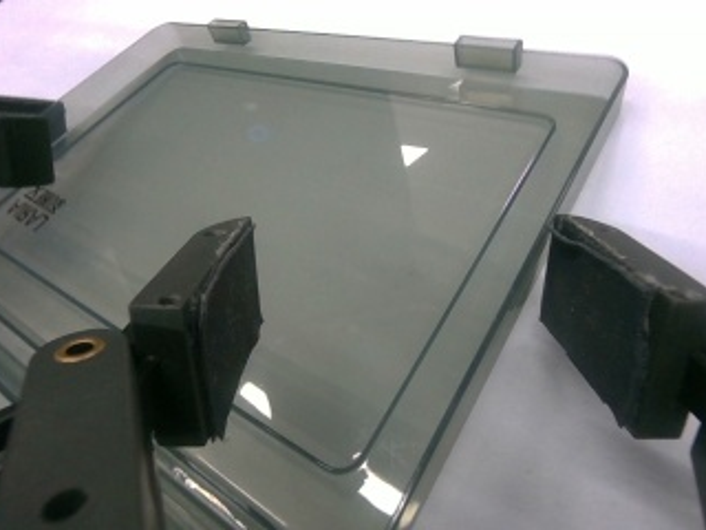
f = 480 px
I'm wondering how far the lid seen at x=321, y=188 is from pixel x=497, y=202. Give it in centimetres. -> 5.7
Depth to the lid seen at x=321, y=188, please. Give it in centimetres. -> 15.6
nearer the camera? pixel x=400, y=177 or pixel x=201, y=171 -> pixel x=400, y=177
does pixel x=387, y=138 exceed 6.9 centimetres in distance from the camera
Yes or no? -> Yes
